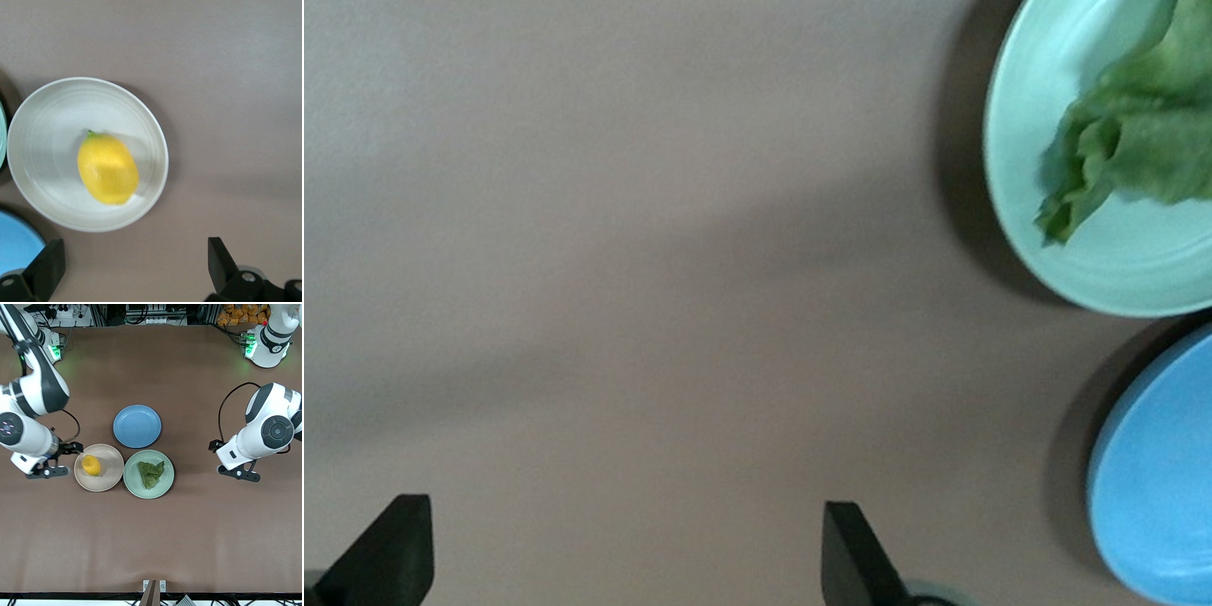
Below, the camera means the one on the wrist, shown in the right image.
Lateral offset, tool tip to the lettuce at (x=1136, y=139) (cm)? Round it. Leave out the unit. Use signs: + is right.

22

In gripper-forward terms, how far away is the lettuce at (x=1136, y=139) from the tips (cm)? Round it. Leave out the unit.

14

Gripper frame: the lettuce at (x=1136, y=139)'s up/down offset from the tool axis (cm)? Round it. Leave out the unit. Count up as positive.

11

